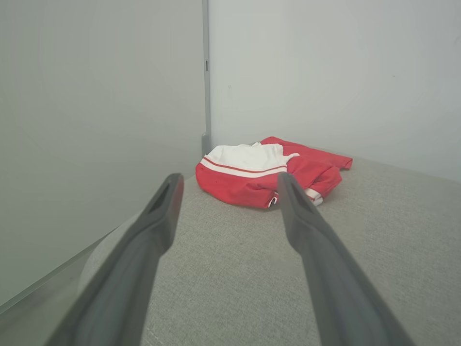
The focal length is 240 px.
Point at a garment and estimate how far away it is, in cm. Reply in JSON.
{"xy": [238, 170], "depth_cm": 38.7}
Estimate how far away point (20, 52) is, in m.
0.454
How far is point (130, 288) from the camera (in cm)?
6.1
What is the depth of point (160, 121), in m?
0.795
